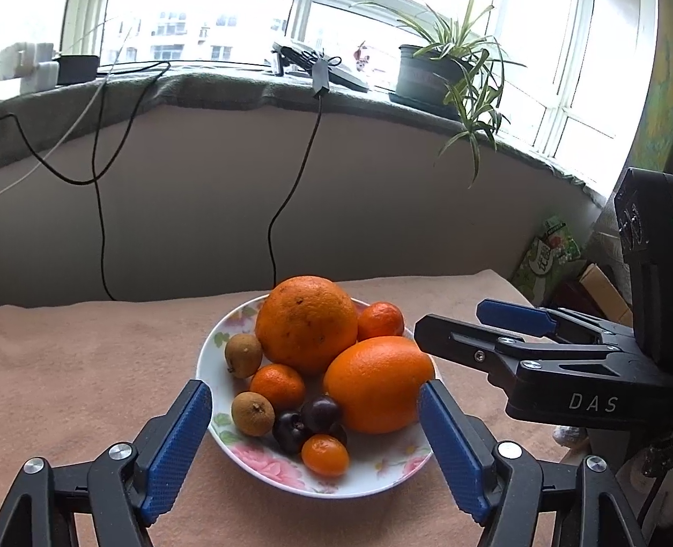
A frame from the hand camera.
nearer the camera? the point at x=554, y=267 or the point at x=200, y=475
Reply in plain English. Of the point at x=554, y=267 and the point at x=200, y=475, nearest the camera position is the point at x=200, y=475.
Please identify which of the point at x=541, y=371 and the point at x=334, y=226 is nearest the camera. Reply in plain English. Between the point at x=541, y=371 and the point at x=334, y=226, the one closer to the camera is the point at x=541, y=371.
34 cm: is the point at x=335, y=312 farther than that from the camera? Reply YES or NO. NO
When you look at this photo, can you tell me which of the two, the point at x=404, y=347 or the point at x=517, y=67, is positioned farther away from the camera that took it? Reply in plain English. Comparing the point at x=404, y=347 with the point at x=517, y=67, the object at greater depth is the point at x=517, y=67.
